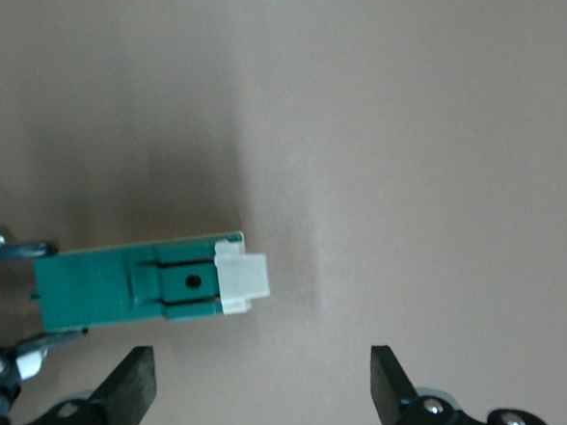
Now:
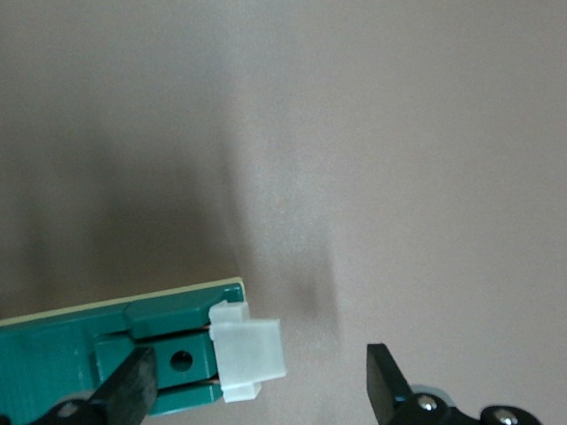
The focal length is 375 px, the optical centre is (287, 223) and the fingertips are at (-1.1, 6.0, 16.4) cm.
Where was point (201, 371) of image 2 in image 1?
[207, 290]
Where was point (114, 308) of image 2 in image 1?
[145, 245]
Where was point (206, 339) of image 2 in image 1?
[212, 267]
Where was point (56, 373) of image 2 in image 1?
[102, 288]
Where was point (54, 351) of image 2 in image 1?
[101, 272]
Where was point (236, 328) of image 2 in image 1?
[233, 258]
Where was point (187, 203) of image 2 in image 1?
[202, 171]
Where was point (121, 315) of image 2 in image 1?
[151, 248]
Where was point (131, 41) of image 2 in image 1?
[165, 44]
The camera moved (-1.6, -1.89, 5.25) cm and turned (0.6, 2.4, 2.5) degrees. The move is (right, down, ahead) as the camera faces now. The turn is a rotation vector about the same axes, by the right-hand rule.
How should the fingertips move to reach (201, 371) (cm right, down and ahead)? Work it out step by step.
Match in image 1: (207, 290)
Lens distortion: small
With the camera's turn undone = (207, 290) rotated by (-0.6, -2.4, -2.5) degrees = (193, 299)
Shift in y = 299 − 371 = -72 px
Pixels from centre = 299 − 223 = 76 px
Depth = (focal length × move down − pixels from centre × move ahead) / shift = (375 × (-1.89) − 76 × 5.25) / (-72) = (-708.75 − 399) / (-72) = -1107.75 / (-72) = 15.4 cm
Right of the camera = (x − centre x) × depth / focal length = (201 − 287) × 15.4 / 375 = -3.5 cm
Down from the camera = (y − centre y) × depth / focal length = (371 − 223) × 15.4 / 375 = 6.1 cm
Offset = (right, down, depth) − fingertips = (-3.5, 6.1, 15.4) − (-1.1, 6.0, 16.4) = (-2.4, 0.1, -1.0) cm
Between the fingers? maybe
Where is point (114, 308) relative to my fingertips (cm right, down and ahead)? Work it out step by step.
Match in image 1: (145, 245)
Lens distortion: small
With the camera's turn undone = (145, 245) rotated by (-0.6, -2.4, -2.5) degrees = (128, 256)
Shift in y = 256 − 308 = -52 px
Pixels from centre = 256 − 223 = 33 px
Depth = (focal length × move down − pixels from centre × move ahead) / shift = (375 × (-1.89) − 33 × 5.25) / (-52) = (-708.75 − 173.25) / (-52) = -882 / (-52) = 17.0 cm
Right of the camera ≈ -8.0 cm
Down from the camera ≈ 3.9 cm
Offset = (right, down, depth) − fingertips = (-8.0, 3.9, 17.0) − (-1.1, 6.0, 16.4) = (-6.9, -2.1, 0.6) cm
Between the fingers? no
